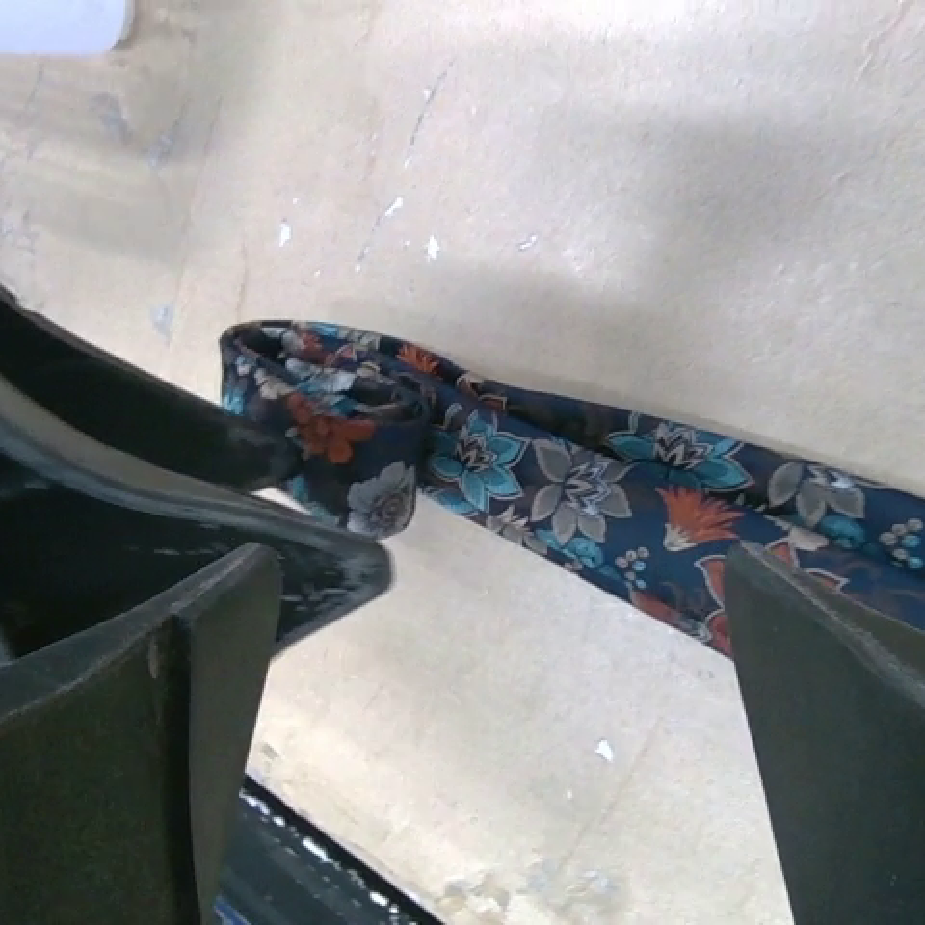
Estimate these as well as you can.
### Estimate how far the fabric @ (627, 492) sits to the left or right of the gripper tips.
Right: 3.2 cm

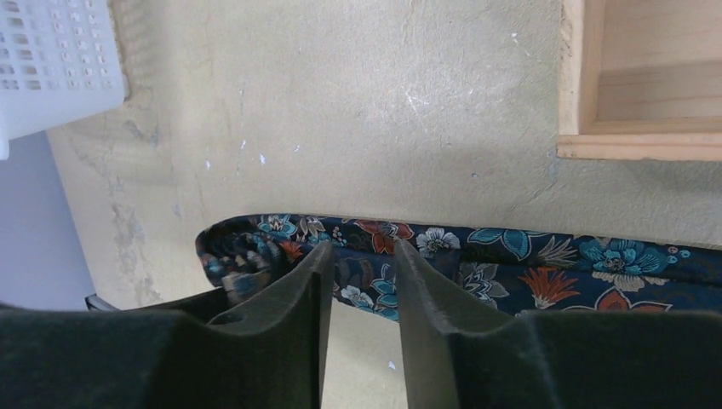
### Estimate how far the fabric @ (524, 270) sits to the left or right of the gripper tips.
Right: 7.0 cm

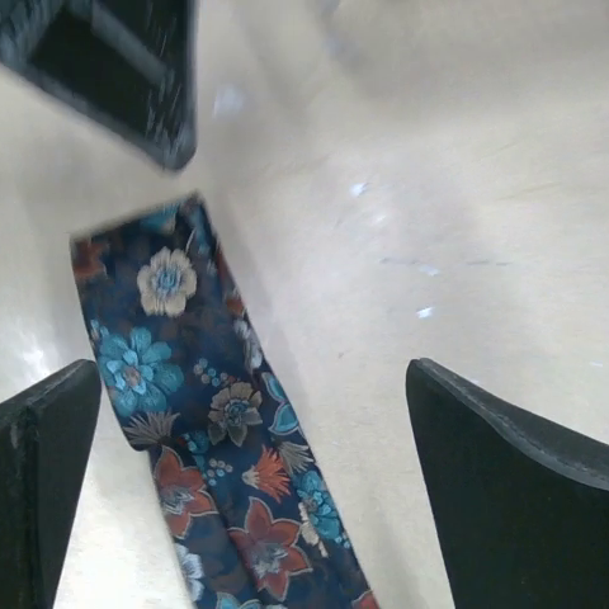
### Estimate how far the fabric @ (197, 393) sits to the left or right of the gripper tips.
Left: 2.0 cm

